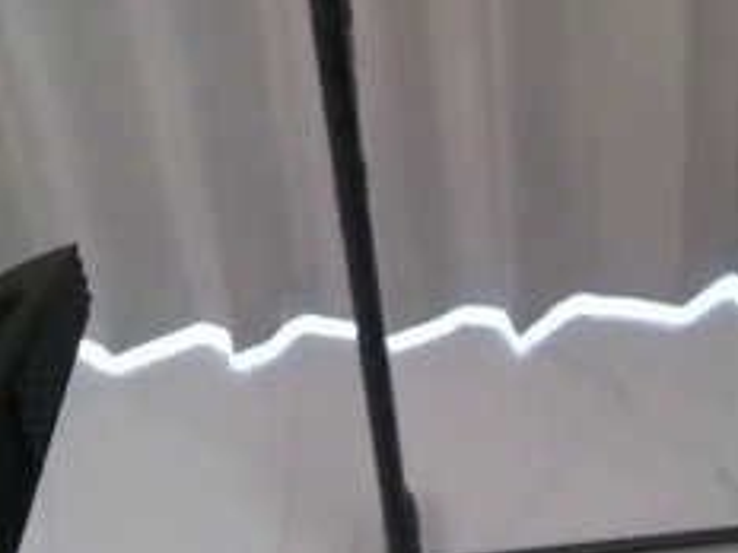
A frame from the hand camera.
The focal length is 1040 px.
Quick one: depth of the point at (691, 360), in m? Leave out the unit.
1.375

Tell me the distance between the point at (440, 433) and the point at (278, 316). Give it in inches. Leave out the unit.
12.3

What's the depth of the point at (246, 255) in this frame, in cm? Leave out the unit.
142.6

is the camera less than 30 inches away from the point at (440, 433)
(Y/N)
N

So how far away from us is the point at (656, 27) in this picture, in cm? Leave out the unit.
130.2

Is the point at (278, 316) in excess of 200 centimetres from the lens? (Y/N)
N

